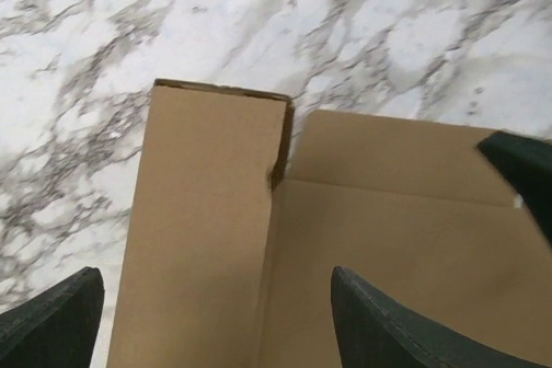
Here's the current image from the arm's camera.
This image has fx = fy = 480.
The Euclidean distance from the gripper fingertips to the cardboard at (393, 206) is 258 mm.
